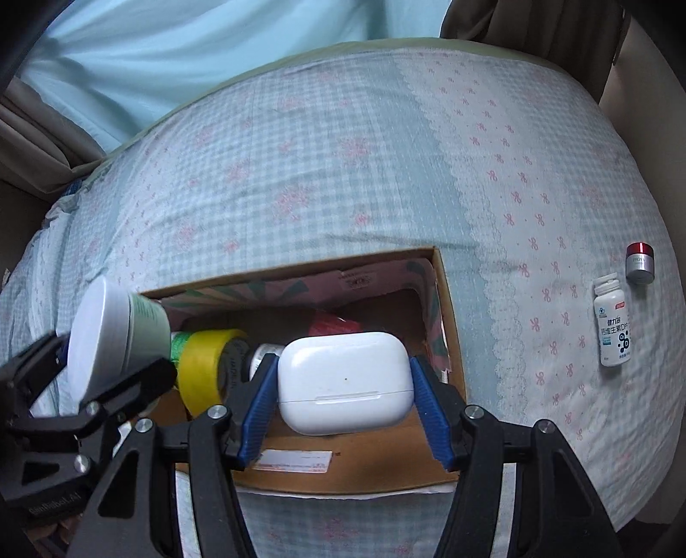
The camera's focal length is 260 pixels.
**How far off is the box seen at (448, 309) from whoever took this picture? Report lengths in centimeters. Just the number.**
15.3

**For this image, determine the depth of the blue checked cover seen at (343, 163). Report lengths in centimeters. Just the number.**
28.8

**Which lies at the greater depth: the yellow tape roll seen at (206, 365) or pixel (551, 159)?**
pixel (551, 159)

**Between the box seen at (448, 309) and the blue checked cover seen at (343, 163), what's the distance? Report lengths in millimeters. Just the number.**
223

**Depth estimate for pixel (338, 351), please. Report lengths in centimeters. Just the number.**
11.0

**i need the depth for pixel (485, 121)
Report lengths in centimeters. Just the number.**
26.8

